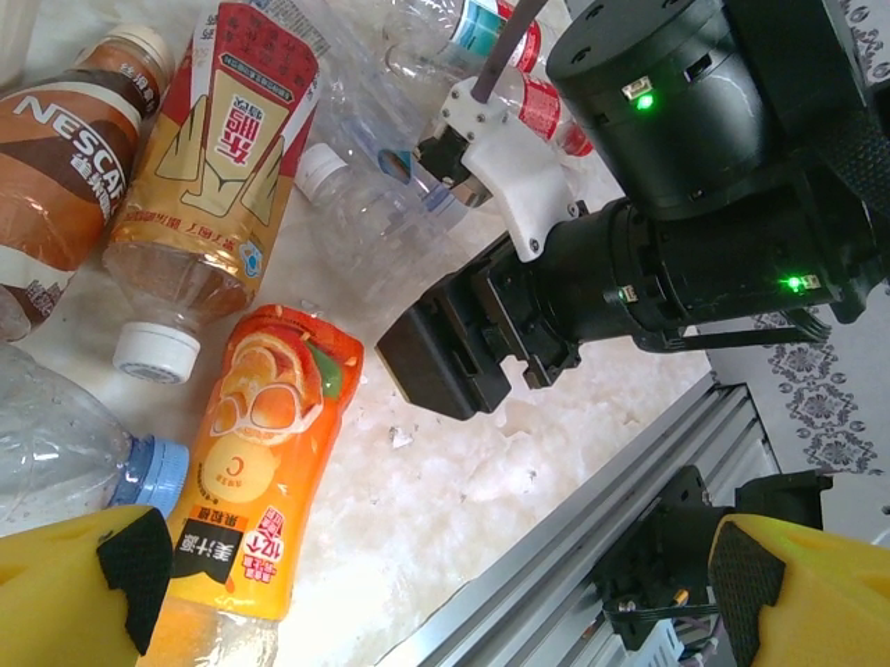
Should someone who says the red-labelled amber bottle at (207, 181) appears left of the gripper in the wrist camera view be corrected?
No.

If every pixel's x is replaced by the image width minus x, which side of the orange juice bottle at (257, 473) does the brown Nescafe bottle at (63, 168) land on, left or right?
Right.

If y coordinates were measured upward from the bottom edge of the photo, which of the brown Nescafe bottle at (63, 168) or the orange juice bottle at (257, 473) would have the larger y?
The brown Nescafe bottle.

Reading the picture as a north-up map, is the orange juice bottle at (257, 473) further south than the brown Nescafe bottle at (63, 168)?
Yes.

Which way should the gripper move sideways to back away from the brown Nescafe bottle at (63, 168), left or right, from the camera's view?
Right.

